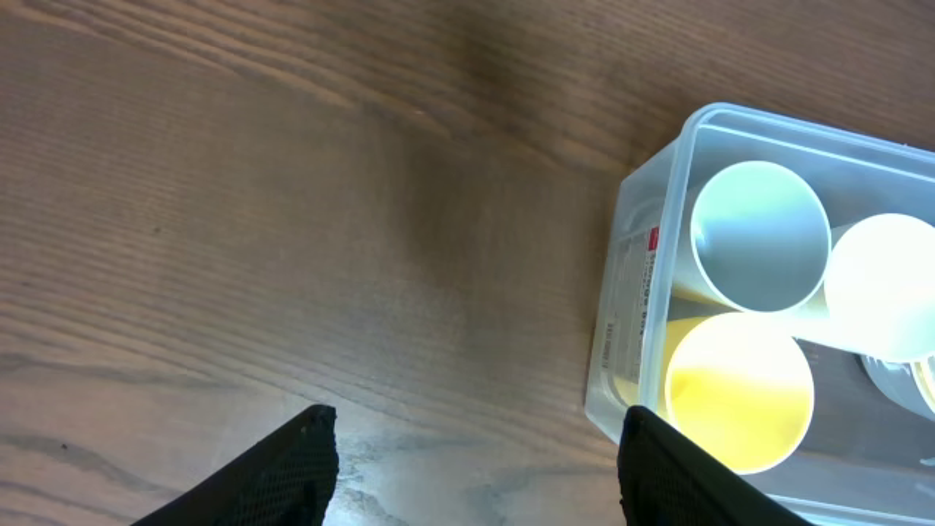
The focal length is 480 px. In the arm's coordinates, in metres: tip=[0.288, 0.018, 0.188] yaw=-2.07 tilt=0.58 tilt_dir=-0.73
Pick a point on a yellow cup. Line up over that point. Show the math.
Yellow cup: pixel (738, 392)
Going straight down, the gripper lands at: (418, 353)
Offset right in the picture ≈ 0.160 m
Offset up in the picture ≈ -0.014 m
Picture right, in the arm's axes = (cos(yaw), sin(yaw)) = (cos(-2.07), sin(-2.07)) = (-0.479, -0.878)
Picture up, in the arm's axes = (-sin(yaw), cos(yaw)) = (0.878, -0.479)
Move = offset right × picture right + offset up × picture up = 0.160 × (-0.479, -0.878) + (-0.014) × (0.878, -0.479) = (-0.089, -0.134) m
Target = tip + move = (0.288, 0.018) + (-0.089, -0.134) = (0.199, -0.116) m
Distance to move = √((-0.089)² + (-0.134)²) = 0.161 m
Lined up before moving (within 0.02 m)? 0.161 ≥ 0.02, so no
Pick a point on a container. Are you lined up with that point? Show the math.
Container: pixel (855, 479)
Going straight down, the gripper lands at: (418, 353)
Offset right in the picture ≈ 0.300 m
Offset up in the picture ≈ -0.086 m
Picture right, in the arm's axes = (cos(yaw), sin(yaw)) = (cos(-2.07), sin(-2.07)) = (-0.479, -0.878)
Picture up, in the arm's axes = (-sin(yaw), cos(yaw)) = (0.878, -0.479)
Move = offset right × picture right + offset up × picture up = 0.300 × (-0.479, -0.878) + (-0.086) × (0.878, -0.479) = (-0.219, -0.222) m
Target = tip + move = (0.288, 0.018) + (-0.219, -0.222) = (0.069, -0.204) m
Distance to move = √((-0.219)² + (-0.222)²) = 0.312 m
Lined up (within 0.02 m)? 0.312 ≥ 0.02, so no
